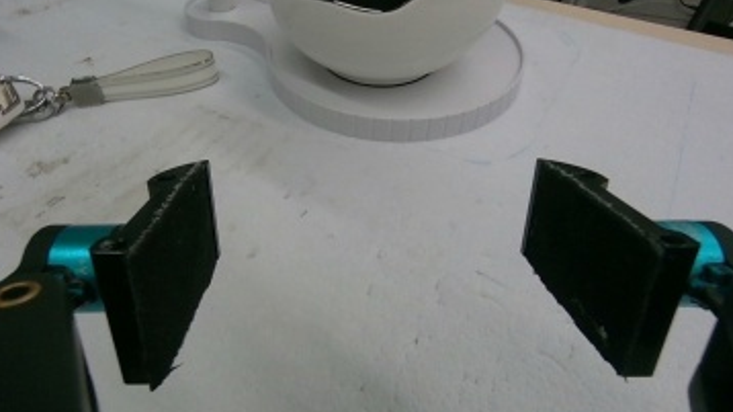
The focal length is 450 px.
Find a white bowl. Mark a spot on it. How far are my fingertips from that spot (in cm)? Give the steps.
Where the fingertips would meet: pixel (370, 238), depth ≈ 11.2 cm
White bowl: pixel (381, 48), depth ≈ 21.7 cm
Ahead = object depth - fingertip depth = 21.7 - 11.2 = 10.5 cm
Right of the fingertips ≈ 1.4 cm
Down from the fingertips ≈ -8.7 cm
Total distance = sqrt(ahead^2 + right^2 + down^2) = sqrt(10.5^2 + 1.4^2 + (-8.7)^2) = 13.7 cm
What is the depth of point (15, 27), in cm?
35.6
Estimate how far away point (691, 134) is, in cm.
24.9
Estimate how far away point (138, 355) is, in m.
0.074
